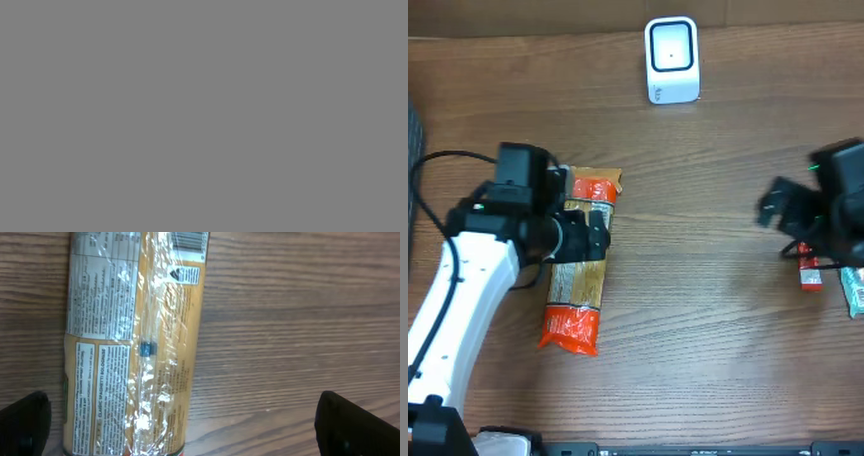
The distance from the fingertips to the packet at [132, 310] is 3 inches.
